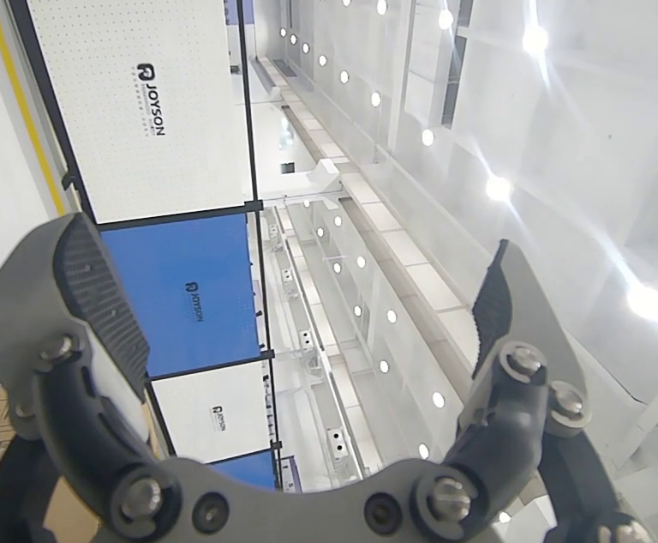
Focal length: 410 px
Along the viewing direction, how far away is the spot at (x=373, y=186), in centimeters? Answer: Around 1192.8 centimeters
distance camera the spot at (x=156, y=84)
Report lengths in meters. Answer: Around 2.055 meters
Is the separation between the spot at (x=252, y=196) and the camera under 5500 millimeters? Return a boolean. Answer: True
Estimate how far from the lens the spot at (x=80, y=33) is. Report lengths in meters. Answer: Around 1.817 meters
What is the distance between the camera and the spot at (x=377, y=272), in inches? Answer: Around 437.3 inches
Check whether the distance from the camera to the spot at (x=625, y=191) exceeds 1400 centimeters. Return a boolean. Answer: False
